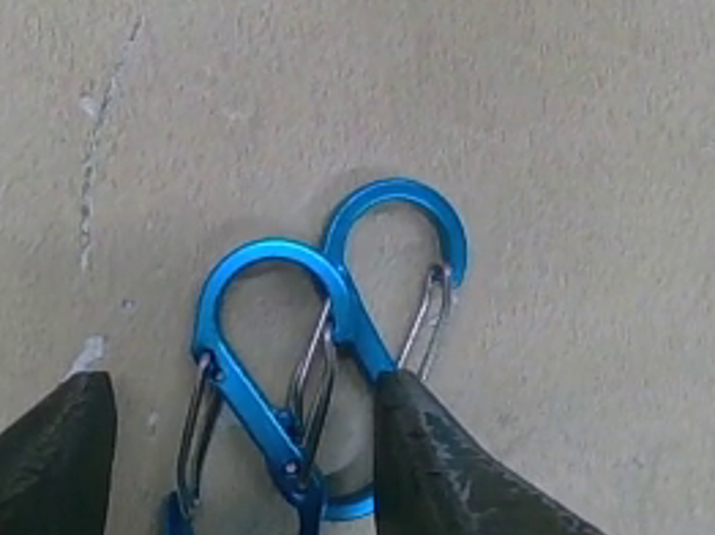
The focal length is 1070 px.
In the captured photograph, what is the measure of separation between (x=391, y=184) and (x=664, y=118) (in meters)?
0.05

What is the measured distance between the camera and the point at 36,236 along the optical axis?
14.8 centimetres

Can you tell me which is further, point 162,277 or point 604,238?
point 604,238

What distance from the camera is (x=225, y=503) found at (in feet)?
0.52

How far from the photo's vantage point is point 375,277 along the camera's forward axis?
6.42 inches

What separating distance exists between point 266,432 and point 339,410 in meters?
0.01

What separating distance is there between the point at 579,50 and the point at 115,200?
7.8 cm

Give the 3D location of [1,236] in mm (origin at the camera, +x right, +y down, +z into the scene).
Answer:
(-50, -4, 147)

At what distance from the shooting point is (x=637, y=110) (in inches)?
6.90

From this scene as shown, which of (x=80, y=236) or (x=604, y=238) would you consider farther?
(x=604, y=238)

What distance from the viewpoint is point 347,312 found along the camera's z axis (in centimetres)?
15.8

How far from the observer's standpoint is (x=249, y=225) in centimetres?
15.7

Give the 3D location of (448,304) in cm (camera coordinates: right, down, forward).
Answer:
(1.4, 0.6, 16.6)

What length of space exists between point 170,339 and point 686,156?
9.0 cm

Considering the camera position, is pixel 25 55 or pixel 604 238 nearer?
pixel 25 55

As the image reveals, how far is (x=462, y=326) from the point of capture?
168mm

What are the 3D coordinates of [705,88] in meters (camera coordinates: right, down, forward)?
(0.058, -0.030, 0.179)

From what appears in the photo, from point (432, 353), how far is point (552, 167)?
0.04m

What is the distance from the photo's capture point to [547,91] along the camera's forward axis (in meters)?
0.17

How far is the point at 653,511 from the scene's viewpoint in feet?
0.59

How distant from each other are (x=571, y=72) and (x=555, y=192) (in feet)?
0.06
